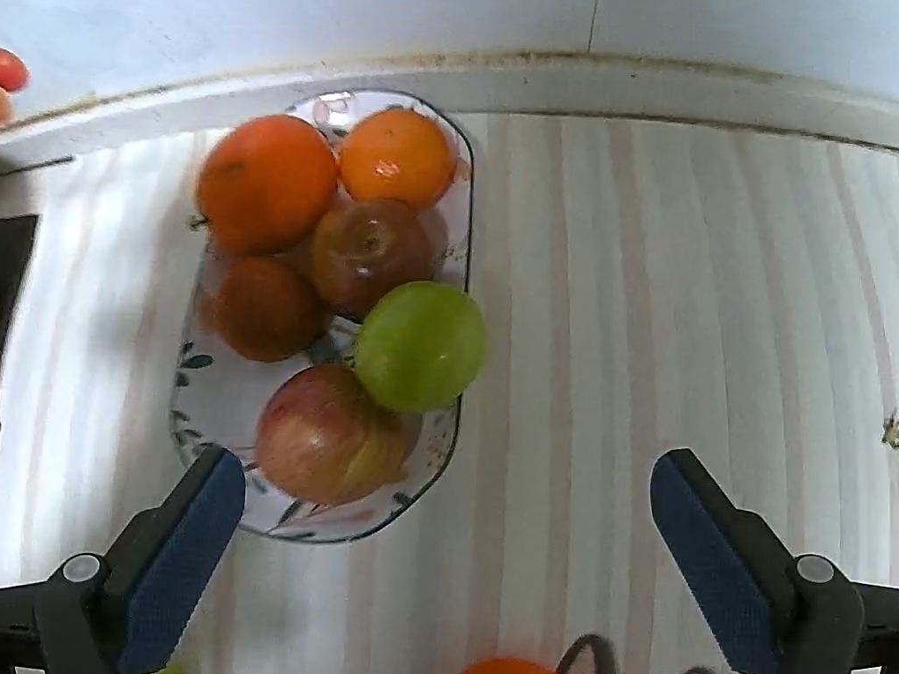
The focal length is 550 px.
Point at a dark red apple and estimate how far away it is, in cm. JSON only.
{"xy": [371, 254], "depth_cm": 25.6}
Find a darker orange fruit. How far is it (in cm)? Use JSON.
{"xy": [264, 307], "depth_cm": 26.0}
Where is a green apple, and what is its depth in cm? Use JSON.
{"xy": [420, 347], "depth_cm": 22.7}
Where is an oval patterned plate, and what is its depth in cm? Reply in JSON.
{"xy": [195, 402], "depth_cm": 27.7}
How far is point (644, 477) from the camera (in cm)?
26.7
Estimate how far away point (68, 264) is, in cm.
34.7
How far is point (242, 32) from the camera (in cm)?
30.5
